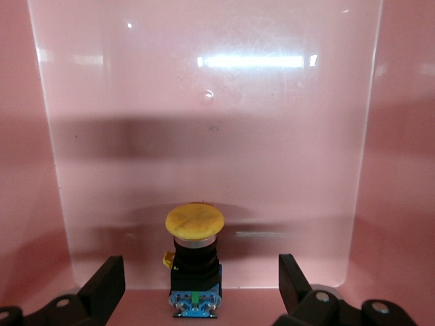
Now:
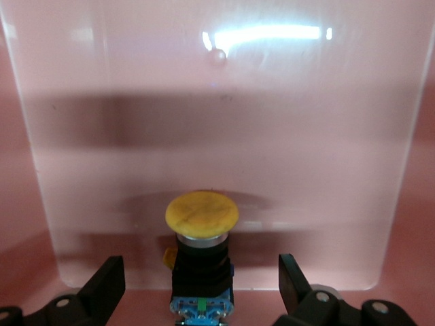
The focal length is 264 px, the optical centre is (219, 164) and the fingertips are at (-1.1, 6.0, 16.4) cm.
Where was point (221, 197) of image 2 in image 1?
[210, 207]
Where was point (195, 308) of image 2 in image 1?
[189, 301]
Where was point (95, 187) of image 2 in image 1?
[106, 200]
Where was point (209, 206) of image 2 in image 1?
[201, 215]
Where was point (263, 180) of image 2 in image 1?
[243, 193]
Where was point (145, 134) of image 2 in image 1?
[148, 154]
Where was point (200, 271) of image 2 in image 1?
[194, 268]
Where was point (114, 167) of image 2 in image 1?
[122, 182]
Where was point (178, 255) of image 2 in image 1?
[175, 255]
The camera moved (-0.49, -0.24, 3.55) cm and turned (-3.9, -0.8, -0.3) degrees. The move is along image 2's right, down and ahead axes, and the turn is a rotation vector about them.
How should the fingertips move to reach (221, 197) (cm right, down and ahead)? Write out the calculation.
Same point in image 1: (210, 207)
Lens distortion: small
Without the rotation = (210, 207) rotated by (3.9, 0.8, 0.3) degrees = (214, 189)
Parallax in y = 189 - 197 = -8 px, too small to triangulate
Depth ≈ 15.4 cm
Right of the camera = (x - centre x) * depth / focal length = (221 - 219) * 15.4 / 264 = 0.1 cm
Down from the camera = (y - centre y) * depth / focal length = (197 - 164) * 15.4 / 264 = 1.9 cm
Offset = (right, down, depth) - fingertips = (0.1, 1.9, 15.4) - (-1.1, 6.0, 16.4) = (1.2, -4.1, -1.0) cm
Between the fingers? no
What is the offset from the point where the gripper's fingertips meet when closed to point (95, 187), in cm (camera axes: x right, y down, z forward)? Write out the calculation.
Same point in image 1: (106, 200)
Lens distortion: small
Without the rotation = (106, 200) rotated by (3.9, 0.8, 0.3) degrees = (111, 181)
Parallax in x = 111 - 95 = 16 px
Pixels from centre = 111 - 219 = -108 px
Depth = (focal length * move right - pixels from centre * move ahead) / parallax = (264 * (-0.49) - (-108) * 3.55) / 16 = (-129.36 - (-383.4)) / 16 = 254.04 / 16 = 15.9 cm
Right of the camera = (x - centre x) * depth / focal length = (95 - 219) * 15.9 / 264 = -7.5 cm
Down from the camera = (y - centre y) * depth / focal length = (187 - 164) * 15.9 / 264 = 1.4 cm
Offset = (right, down, depth) - fingertips = (-7.5, 1.4, 15.9) - (-1.1, 6.0, 16.4) = (-6.4, -4.6, -0.5) cm
Between the fingers? no
